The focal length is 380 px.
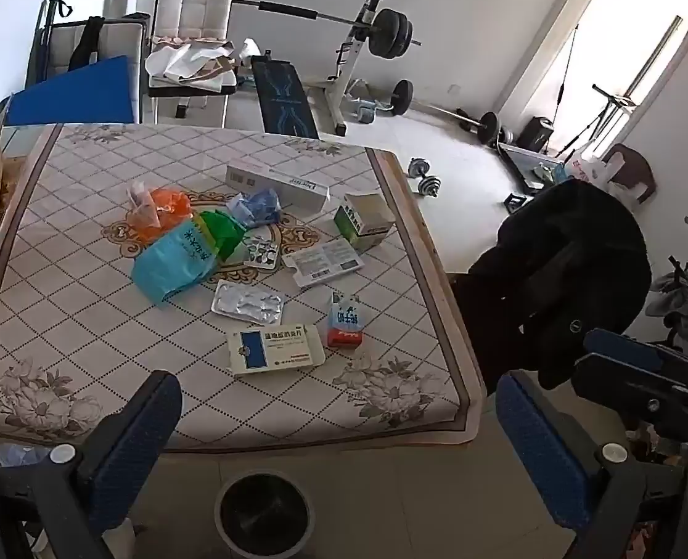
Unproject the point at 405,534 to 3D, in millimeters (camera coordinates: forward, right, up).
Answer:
(1042, 209, -856)

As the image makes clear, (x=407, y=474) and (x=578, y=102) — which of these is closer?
(x=407, y=474)

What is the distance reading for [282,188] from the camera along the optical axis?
2.424 feet

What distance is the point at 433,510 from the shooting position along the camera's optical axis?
1.116m

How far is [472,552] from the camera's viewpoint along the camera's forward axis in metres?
1.050

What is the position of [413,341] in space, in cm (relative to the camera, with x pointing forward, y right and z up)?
(67.1, 12.5, -11.3)

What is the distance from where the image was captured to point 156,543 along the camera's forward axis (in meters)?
0.804

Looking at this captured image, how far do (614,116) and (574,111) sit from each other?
0.419 meters

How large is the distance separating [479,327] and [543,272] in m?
0.294

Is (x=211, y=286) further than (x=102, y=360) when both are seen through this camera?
Yes

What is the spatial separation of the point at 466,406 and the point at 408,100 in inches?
101.25

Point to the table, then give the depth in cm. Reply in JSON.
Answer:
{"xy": [45, 288], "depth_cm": 47.9}

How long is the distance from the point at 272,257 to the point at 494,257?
0.927 metres

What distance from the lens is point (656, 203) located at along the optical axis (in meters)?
1.560

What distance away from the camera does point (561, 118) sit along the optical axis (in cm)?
289.4

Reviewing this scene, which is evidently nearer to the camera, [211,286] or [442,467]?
[211,286]

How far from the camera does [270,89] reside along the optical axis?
203.3 centimetres

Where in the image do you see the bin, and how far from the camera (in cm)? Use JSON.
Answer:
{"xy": [264, 514], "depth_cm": 95.0}

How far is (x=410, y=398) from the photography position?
23.72 inches
